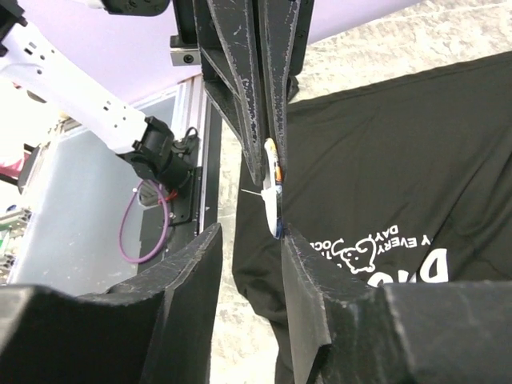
Question: Compute the lateral displacement of the clothing at (398, 179) from the center of the fingertips. [centimeters] Answer in JSON. Positive means right.
Answer: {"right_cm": 19.8}

